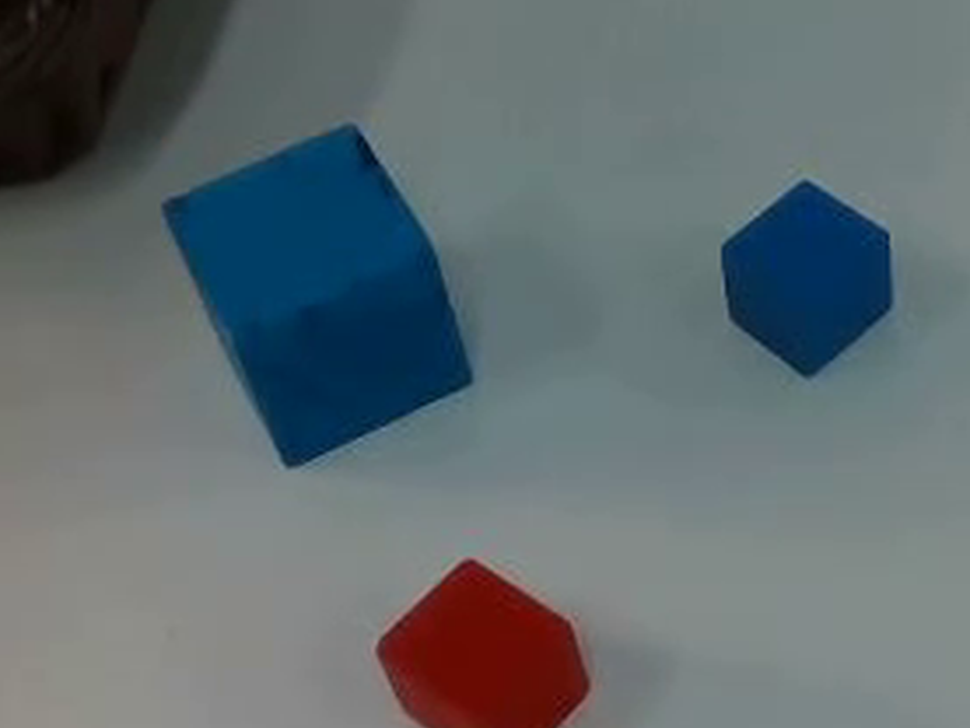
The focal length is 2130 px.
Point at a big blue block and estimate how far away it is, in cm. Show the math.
Pixel: (316, 292)
Edges: (263, 159), (387, 422)
Apparent size = √((387 − 263)² + (422 − 159)²) = 291 px
True size ≈ 6.8 cm
Depth = focal length × true size / apparent size = 2130 × 6.8 / 291 = 49.8 cm
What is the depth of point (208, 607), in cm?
48.0
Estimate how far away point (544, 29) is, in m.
0.598
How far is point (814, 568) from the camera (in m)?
0.473
